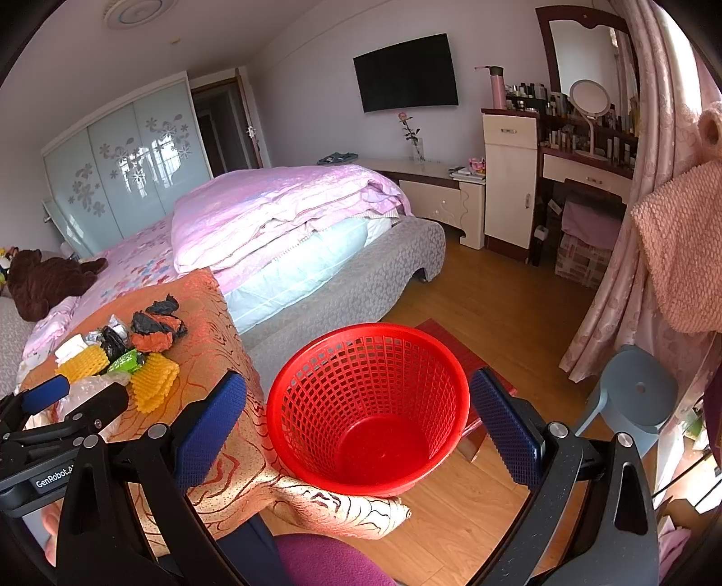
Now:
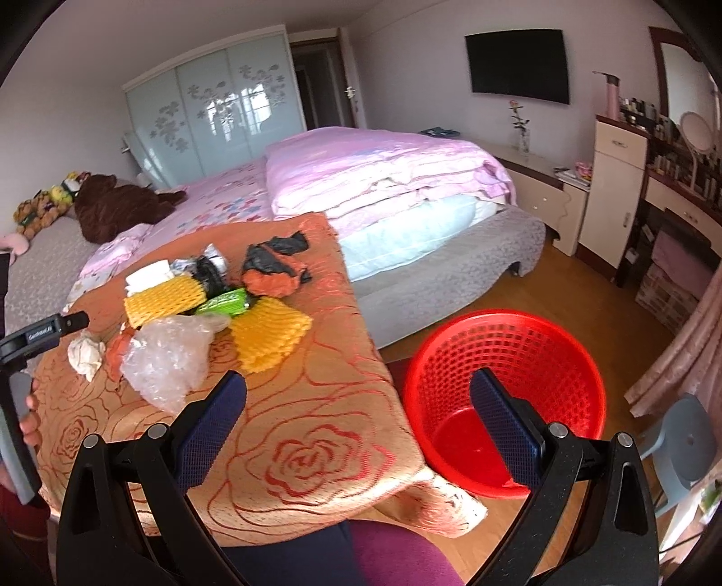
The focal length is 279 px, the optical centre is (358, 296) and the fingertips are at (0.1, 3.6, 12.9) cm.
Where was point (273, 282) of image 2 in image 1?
[153, 340]
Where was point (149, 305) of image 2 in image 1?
[71, 372]
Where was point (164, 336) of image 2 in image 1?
[81, 393]
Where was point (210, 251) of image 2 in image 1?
[113, 321]
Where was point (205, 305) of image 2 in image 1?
[111, 366]
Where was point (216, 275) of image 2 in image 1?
[117, 341]
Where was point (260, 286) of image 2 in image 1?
[144, 345]
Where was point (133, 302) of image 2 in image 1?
[61, 371]
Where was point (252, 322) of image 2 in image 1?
[145, 375]
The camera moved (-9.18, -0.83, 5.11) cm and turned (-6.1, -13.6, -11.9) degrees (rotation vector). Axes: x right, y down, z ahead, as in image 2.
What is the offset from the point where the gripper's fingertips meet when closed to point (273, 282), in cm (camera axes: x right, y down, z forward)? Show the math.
Match in image 1: (153, 340)
Lens distortion: too large to triangulate
Depth by eye ≈ 24.8 cm
Right of the camera ≈ -7.8 cm
Down from the camera ≈ -1.3 cm
From the fingertips = (right, down, depth) - fingertips = (-7.8, -1.3, 24.8) - (0.1, 3.6, 12.9) = (-7.9, -4.9, 11.9) cm
Is that point where the fingertips would close? no
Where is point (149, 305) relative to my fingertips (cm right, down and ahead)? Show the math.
Match in image 1: (71, 372)
Lens distortion: too large to triangulate
Depth by eye ≈ 19.1 cm
Right of the camera ≈ -18.1 cm
Down from the camera ≈ 0.8 cm
From the fingertips = (right, down, depth) - fingertips = (-18.1, 0.8, 19.1) - (0.1, 3.6, 12.9) = (-18.2, -2.8, 6.2) cm
Is that point where the fingertips would close? no
